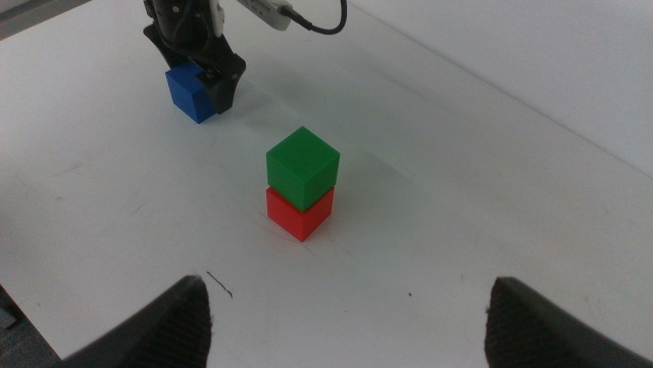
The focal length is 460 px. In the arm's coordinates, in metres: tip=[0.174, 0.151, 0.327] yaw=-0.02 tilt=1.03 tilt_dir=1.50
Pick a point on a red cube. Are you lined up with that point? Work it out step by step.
Red cube: at (300, 223)
Spot straight below the gripper: below the picture
Gap right in the picture ≈ -0.012 m
Gap up in the picture ≈ 0.211 m
Picture right, in the arm's axes = (cos(yaw), sin(yaw)) = (cos(-0.02), sin(-0.02)) = (1.000, -0.020)
Picture up, in the arm's axes = (-sin(yaw), cos(yaw)) = (0.020, 1.000)
Move = gap right × picture right + gap up × picture up = -0.012 × (1.000, -0.020) + 0.211 × (0.020, 1.000) = (-0.008, 0.211) m
Goal = tip + move = (0.174, 0.151) + (-0.008, 0.211) = (0.166, 0.362) m
Distance to move = √((-0.008)² + 0.211²) = 0.211 m
Lined up (within 0.02 m)? 0.211 ≥ 0.02, so no
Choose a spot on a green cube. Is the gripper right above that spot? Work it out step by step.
Green cube: at (302, 158)
Spot straight below the gripper: below the picture
Gap right in the picture ≈ -0.014 m
Gap up in the picture ≈ 0.234 m
Picture right, in the arm's axes = (cos(yaw), sin(yaw)) = (cos(-0.02), sin(-0.02)) = (1.000, -0.020)
Picture up, in the arm's axes = (-sin(yaw), cos(yaw)) = (0.020, 1.000)
Move = gap right × picture right + gap up × picture up = -0.014 × (1.000, -0.020) + 0.234 × (0.020, 1.000) = (-0.009, 0.234) m
Goal = tip + move = (0.174, 0.151) + (-0.009, 0.234) = (0.165, 0.385) m
Distance to move = √((-0.009)² + 0.234²) = 0.234 m
Lined up (within 0.02 m)? 0.234 ≥ 0.02, so no
